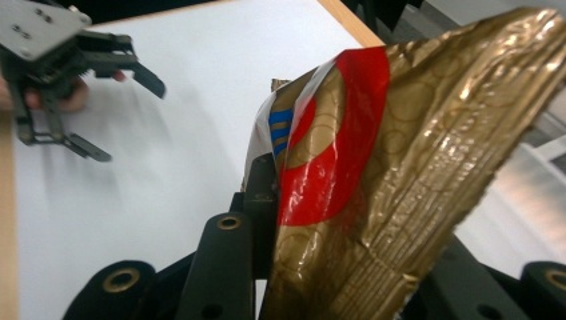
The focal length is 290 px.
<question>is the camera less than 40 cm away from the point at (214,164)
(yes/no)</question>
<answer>yes</answer>
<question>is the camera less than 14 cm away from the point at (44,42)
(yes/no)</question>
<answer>no</answer>
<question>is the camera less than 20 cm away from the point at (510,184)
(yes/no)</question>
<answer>no</answer>
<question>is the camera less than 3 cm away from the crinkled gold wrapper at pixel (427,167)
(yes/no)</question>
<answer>no</answer>
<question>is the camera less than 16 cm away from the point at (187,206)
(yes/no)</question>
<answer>no</answer>
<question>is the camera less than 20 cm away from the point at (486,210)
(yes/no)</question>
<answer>no</answer>
